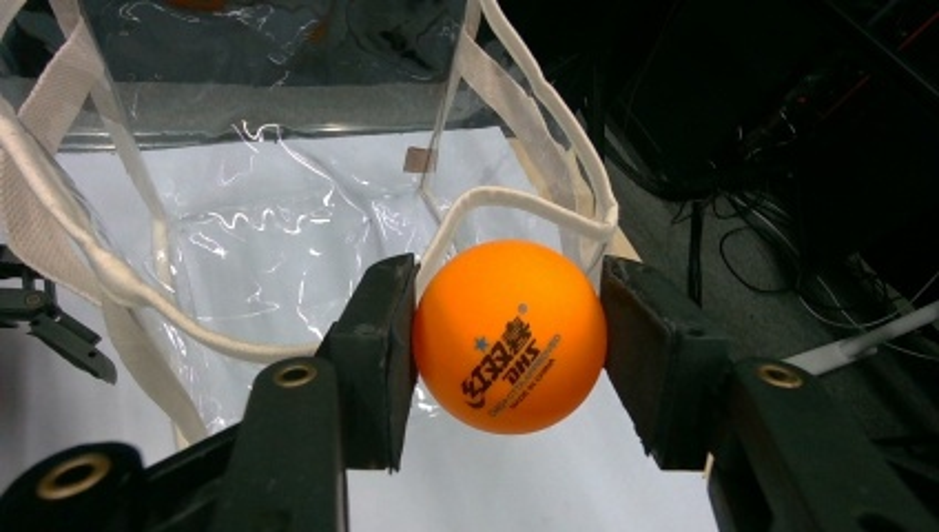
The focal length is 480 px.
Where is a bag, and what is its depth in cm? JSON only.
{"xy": [337, 134], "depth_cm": 46.0}
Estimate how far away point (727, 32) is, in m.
1.238
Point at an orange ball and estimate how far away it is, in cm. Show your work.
Position in the image: (510, 322)
Endpoints: (442, 268), (578, 405)
Size in the image = √((578 - 442)² + (405 - 268)²) = 193 px
Physical size ≈ 3.7 cm
Depth = focal length · physical size / size in the image = 480 · 3.7 / 193 = 9.2 cm
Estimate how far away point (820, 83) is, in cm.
146.3
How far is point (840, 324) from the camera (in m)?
1.429
